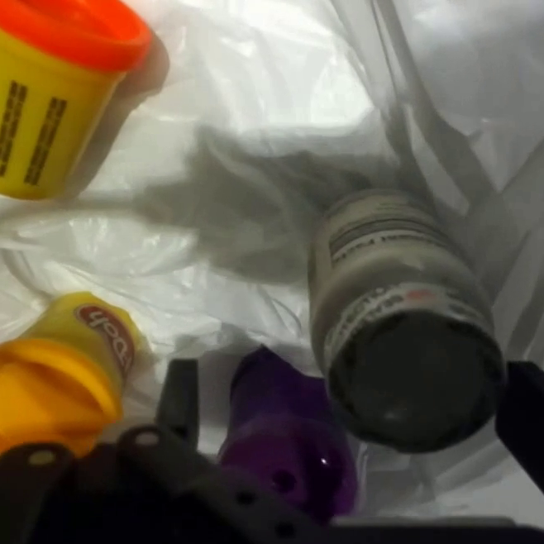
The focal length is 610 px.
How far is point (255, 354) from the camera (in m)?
0.231
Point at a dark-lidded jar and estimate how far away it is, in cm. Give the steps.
Pixel: (396, 256)
Endpoints: (315, 358), (480, 285)
Size in the image = sqrt((480 - 315)^2 + (358 - 285)^2) = 180 px
Actual size: about 4.3 cm
Distance from the camera = focal length * actual size / size in the image = 610 * 4.3 / 180 = 14.6 cm
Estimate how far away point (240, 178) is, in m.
0.195
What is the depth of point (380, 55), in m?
0.172
